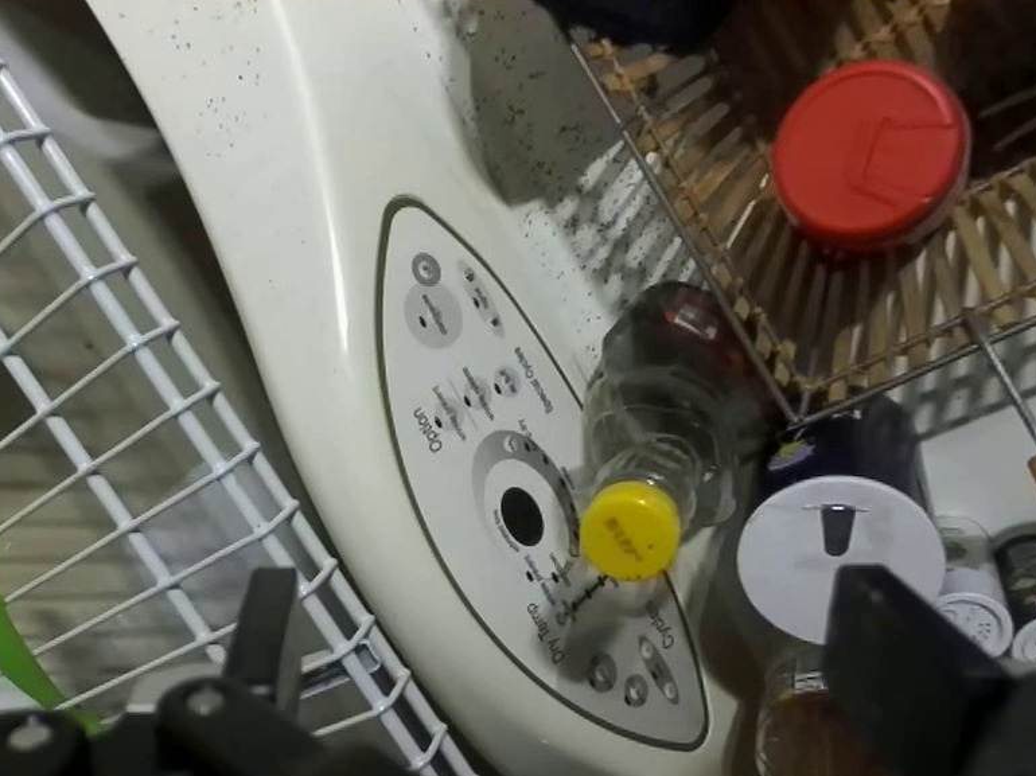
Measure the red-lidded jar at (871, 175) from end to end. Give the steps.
Actual size ≈ 6.9 cm
Opposite edges: (871, 61), (871, 250)
Apparent size = 250 - 61 = 189 px
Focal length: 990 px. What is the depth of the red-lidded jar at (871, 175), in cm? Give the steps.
Distance = focal length * actual size / apparent size = 990 * 6.9 / 189 = 36.1 cm
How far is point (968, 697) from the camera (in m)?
0.13
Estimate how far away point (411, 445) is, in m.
0.51
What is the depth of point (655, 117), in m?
0.45
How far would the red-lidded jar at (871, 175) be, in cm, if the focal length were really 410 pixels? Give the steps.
Distance = focal length * actual size / apparent size = 410 * 6.9 / 189 = 15.0 cm
